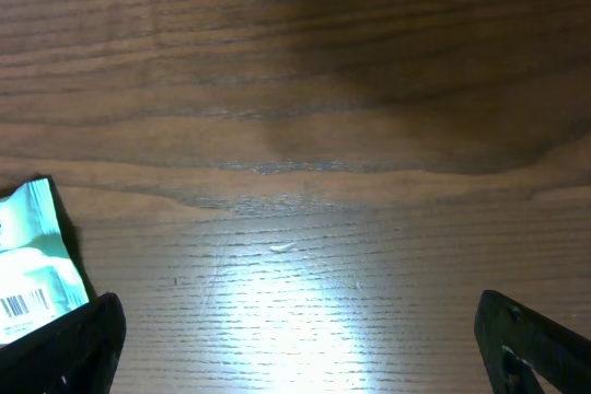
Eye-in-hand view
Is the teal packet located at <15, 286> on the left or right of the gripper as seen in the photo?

Hmm, left.

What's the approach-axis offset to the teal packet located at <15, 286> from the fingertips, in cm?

Estimated 7.3 centimetres.

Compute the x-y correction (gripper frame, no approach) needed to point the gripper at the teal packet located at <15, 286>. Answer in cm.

It's 14.4 centimetres to the left and 4.7 centimetres down.

